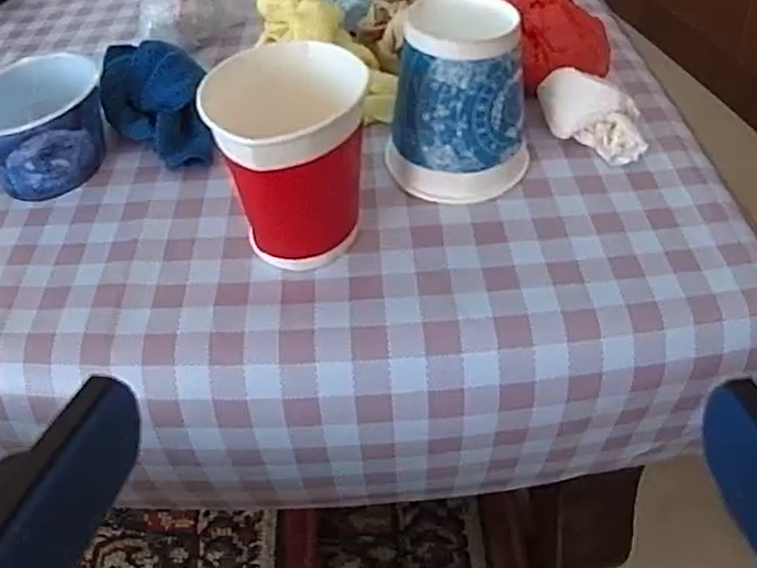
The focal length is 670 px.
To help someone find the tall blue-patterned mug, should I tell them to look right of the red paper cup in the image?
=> Yes.
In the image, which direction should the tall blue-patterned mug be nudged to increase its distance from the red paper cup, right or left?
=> Right.
